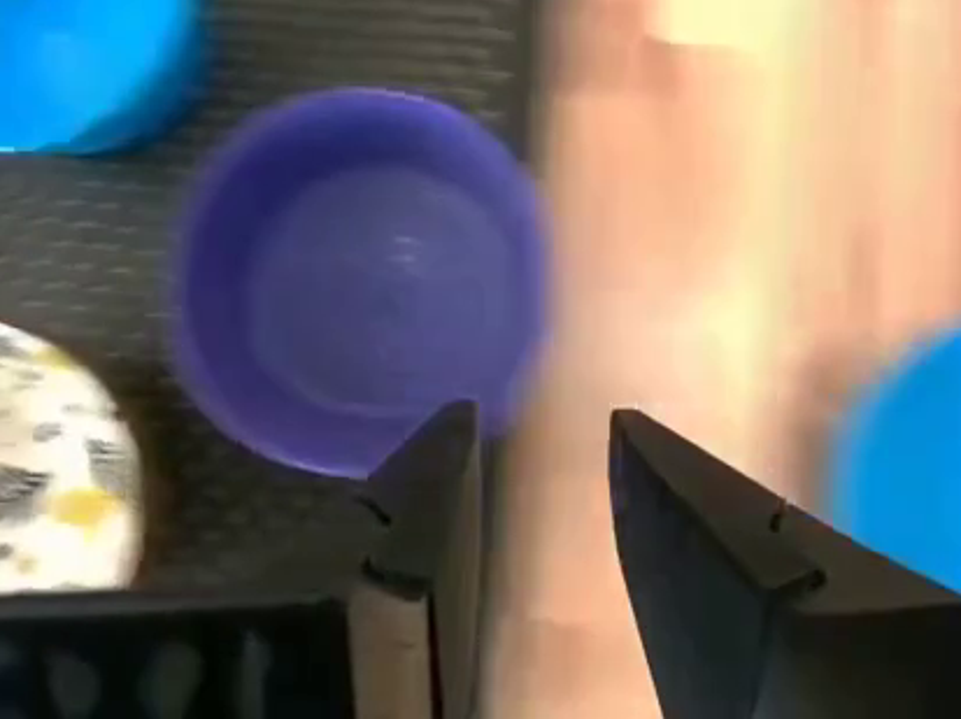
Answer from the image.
**Should the gripper move to the right or to the left in order to pull away from the blue bowl @ (x=17, y=24)?
A: left
B: right**
B

**Consider the blue bowl @ (x=17, y=24). Is the purple bowl @ (x=364, y=264) to its right or its left in the image?
A: left
B: right**
B

**In the wrist camera image, which vertical direction is the purple bowl @ (x=364, y=264) from the blue bowl @ (x=17, y=24)? Choose down or up.
A: up
B: down**
B

